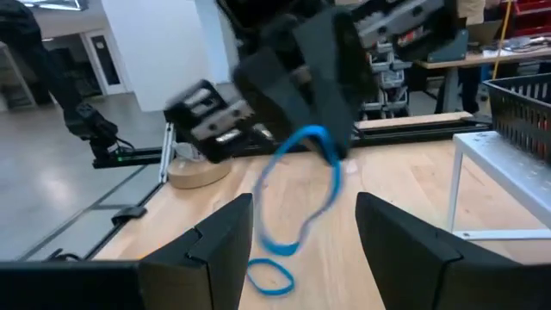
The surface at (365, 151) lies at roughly 25.0 inches from the camera.
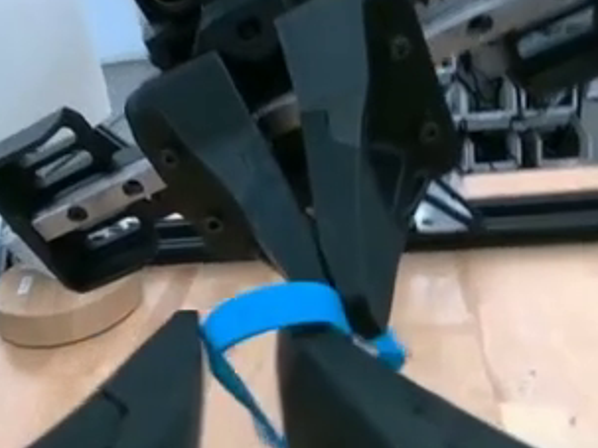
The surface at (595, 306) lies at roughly 20.5 inches from the camera.
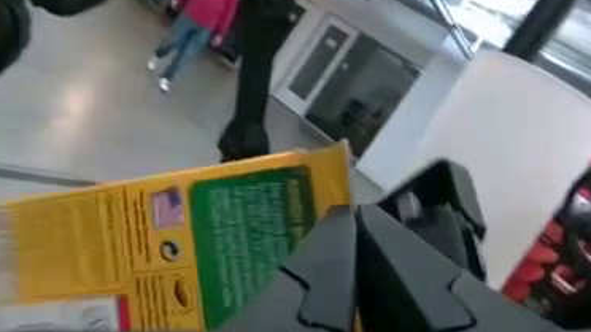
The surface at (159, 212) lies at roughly 5.9 inches from the camera.
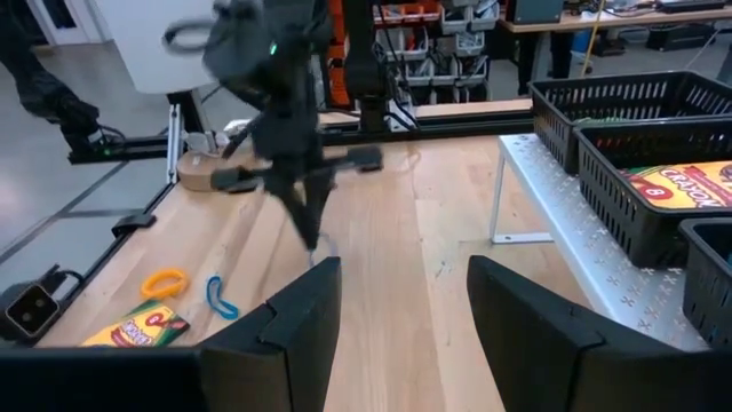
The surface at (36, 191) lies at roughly 104.9 inches from the camera.
